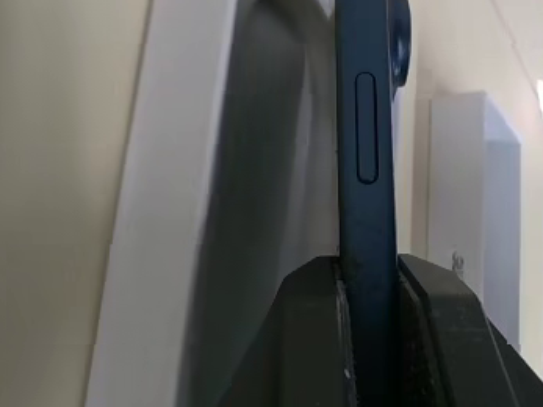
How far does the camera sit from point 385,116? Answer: 9.1 centimetres
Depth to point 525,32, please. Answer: 53.4 centimetres
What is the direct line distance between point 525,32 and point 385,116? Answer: 50.8 centimetres
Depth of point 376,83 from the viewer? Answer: 9.2 centimetres
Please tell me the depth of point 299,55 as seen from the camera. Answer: 15.5 centimetres
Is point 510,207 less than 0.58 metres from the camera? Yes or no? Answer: yes
